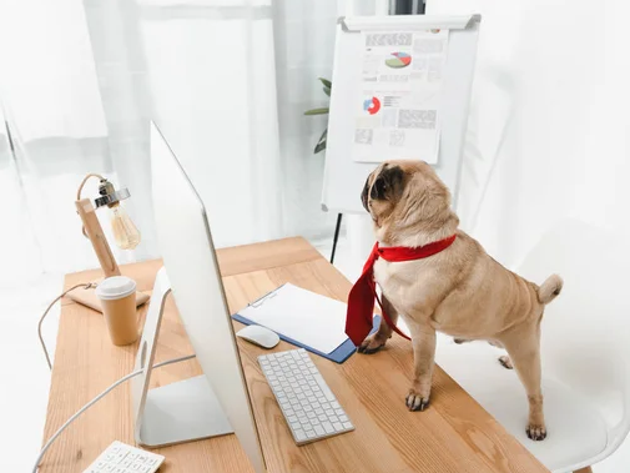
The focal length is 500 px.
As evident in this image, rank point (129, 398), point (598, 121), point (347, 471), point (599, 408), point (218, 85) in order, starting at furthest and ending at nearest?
point (218, 85), point (598, 121), point (599, 408), point (129, 398), point (347, 471)

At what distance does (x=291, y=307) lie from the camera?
4.13 feet

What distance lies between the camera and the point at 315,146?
121 inches

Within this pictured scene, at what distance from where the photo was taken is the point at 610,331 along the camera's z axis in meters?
1.14

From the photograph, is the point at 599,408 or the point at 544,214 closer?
the point at 599,408

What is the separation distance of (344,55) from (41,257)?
1938mm

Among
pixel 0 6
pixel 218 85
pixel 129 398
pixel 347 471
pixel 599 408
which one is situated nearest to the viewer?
pixel 347 471

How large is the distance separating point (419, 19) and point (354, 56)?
31 cm

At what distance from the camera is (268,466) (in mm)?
803

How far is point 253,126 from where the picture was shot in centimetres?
285

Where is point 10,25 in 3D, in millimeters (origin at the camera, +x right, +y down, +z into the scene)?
(-1411, -977, 2282)

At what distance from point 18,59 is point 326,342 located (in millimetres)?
2179

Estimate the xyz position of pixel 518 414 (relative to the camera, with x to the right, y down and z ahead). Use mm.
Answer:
(464, 407, 1139)

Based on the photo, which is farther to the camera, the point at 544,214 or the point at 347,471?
the point at 544,214

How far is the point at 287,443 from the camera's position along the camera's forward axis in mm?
840

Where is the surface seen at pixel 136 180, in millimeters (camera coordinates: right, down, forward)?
(-984, -310, 2724)

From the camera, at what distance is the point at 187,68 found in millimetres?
2633

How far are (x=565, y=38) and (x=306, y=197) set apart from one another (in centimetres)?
168

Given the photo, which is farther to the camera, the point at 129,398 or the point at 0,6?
the point at 0,6

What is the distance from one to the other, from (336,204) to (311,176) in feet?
2.69

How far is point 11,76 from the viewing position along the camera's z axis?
236 centimetres

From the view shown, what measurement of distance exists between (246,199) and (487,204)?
137cm

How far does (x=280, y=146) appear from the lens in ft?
9.81
